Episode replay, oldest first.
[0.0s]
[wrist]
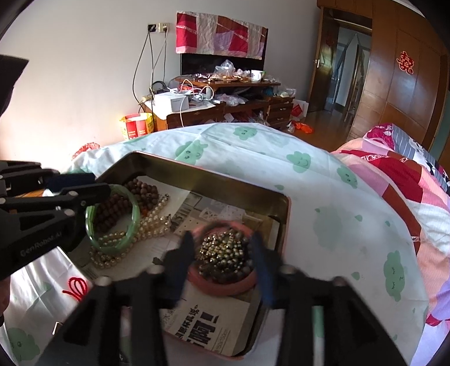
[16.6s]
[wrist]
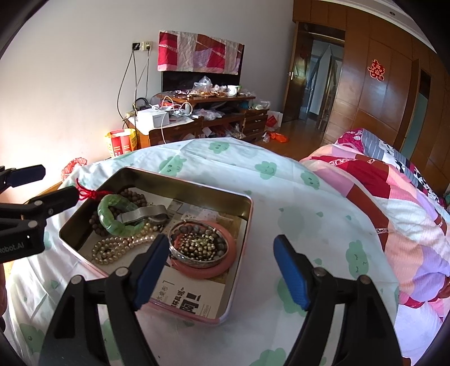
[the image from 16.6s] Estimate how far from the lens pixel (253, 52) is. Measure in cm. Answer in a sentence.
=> The depth of pixel (253, 52) is 160.2cm.
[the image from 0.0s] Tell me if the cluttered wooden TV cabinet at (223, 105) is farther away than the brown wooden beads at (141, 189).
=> yes
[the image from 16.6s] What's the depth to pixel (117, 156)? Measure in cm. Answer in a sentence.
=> The camera's distance to pixel (117, 156) comes out to 32.6cm.
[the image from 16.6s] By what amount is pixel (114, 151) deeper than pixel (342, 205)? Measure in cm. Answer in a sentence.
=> The distance from the camera to pixel (114, 151) exceeds that to pixel (342, 205) by 82.4cm.
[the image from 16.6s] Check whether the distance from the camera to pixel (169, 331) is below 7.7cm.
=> no
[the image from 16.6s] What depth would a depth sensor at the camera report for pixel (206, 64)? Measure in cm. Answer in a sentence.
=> From the lens, pixel (206, 64) is about 123.8cm away.
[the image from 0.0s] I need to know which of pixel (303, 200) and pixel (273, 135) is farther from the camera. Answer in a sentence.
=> Given pixel (303, 200) and pixel (273, 135), the farther one from the lens is pixel (273, 135).
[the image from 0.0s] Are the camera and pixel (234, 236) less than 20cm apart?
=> yes
